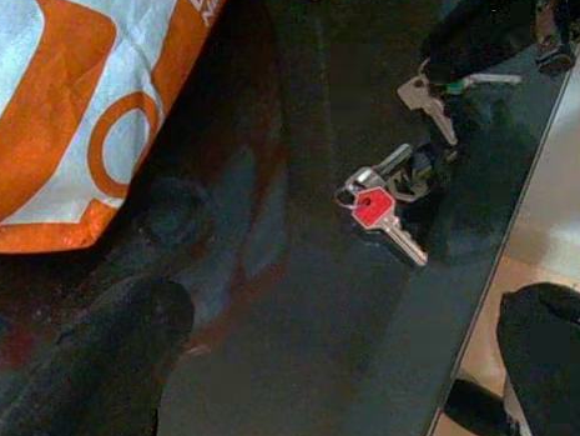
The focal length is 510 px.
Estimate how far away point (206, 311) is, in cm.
27.6
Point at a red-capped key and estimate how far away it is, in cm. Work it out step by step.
Pixel: (374, 204)
Opposite edges: (357, 192), (427, 262)
Apparent size = √((427 − 357)² + (262 − 192)²) = 99 px
True size ≈ 5.4 cm
Distance = focal length × true size / apparent size = 510 × 5.4 / 99 = 27.8 cm
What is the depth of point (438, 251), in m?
0.28
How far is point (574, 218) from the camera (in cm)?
79.8
